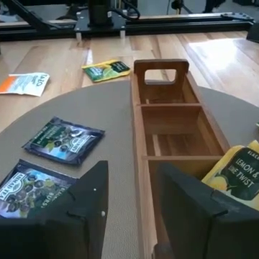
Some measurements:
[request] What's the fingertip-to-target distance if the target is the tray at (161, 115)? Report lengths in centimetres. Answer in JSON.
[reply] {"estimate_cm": 15.3}
